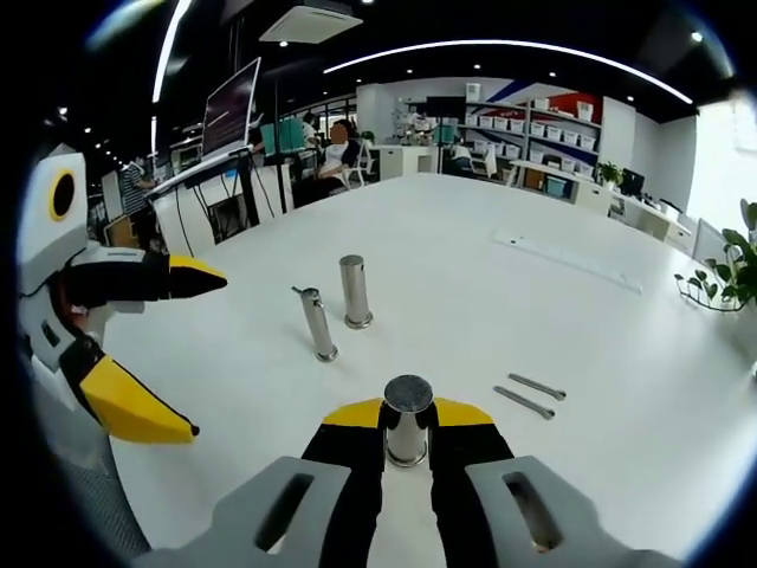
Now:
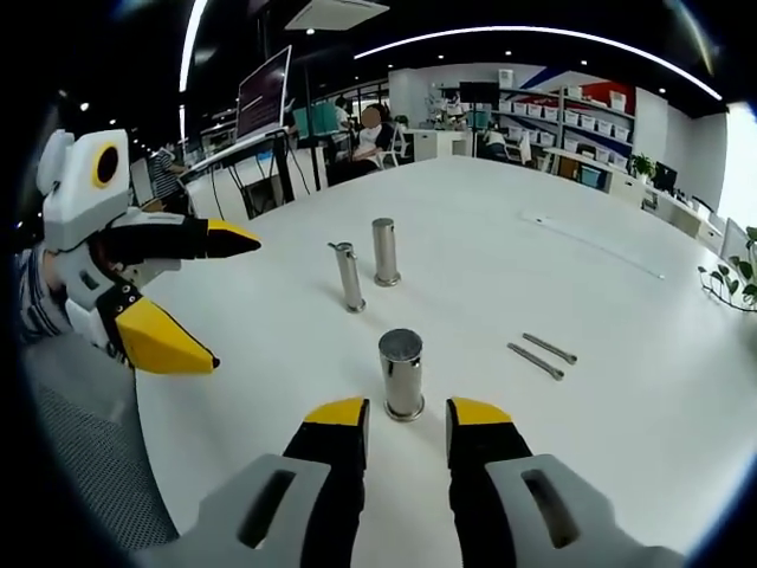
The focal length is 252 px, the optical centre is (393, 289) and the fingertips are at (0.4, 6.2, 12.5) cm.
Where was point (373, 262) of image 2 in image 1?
[342, 303]
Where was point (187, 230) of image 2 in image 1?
[148, 268]
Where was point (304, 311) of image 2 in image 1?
[272, 360]
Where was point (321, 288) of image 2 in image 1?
[289, 331]
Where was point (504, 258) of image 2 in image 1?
[481, 288]
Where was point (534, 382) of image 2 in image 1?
[524, 422]
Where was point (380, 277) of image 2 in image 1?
[351, 319]
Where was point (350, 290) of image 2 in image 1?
[320, 337]
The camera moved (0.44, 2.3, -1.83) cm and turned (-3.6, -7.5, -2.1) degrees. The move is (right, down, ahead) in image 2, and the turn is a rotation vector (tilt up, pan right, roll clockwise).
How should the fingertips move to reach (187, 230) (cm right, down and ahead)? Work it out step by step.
In image 1: (148, 268)
Lens distortion: too large to triangulate
Depth by eye ≈ 13.4 cm
Right of the camera ≈ -15.1 cm
Down from the camera ≈ -4.3 cm
From the fingertips = (right, down, depth) − fingertips = (-15.1, -4.3, 13.4) − (0.4, 6.2, 12.5) = (-15.5, -10.5, 0.9) cm
Would closing now pinch that exact spot? no
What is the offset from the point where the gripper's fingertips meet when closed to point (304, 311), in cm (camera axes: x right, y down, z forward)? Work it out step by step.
In image 1: (272, 360)
Lens distortion: too large to triangulate
Depth by eye ≈ 22.5 cm
Right of the camera ≈ -8.4 cm
Down from the camera ≈ 2.1 cm
From the fingertips = (right, down, depth) − fingertips = (-8.4, 2.1, 22.5) − (0.4, 6.2, 12.5) = (-8.8, -4.1, 10.0) cm
Would closing now pinch that exact spot? no
